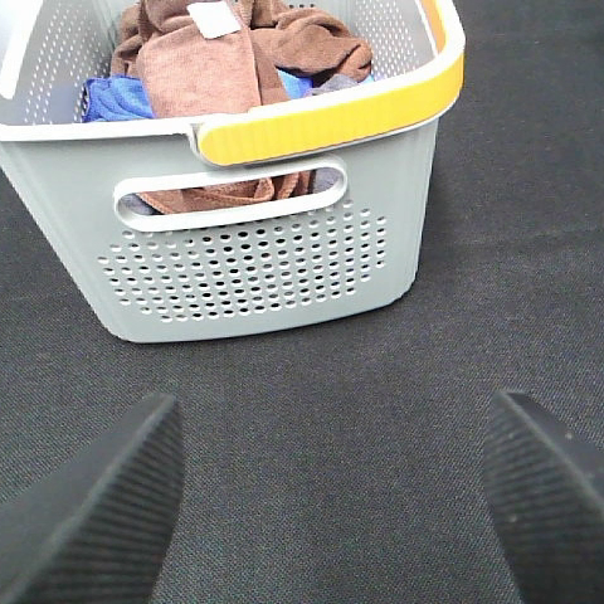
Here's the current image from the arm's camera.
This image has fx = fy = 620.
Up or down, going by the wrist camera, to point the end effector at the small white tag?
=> Up.
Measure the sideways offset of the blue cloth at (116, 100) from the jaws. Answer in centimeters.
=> Left by 16.3 centimetres.
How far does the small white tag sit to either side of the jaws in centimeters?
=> Left by 7.6 centimetres.
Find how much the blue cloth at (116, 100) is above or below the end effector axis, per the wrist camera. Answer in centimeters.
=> Up by 2.6 centimetres.
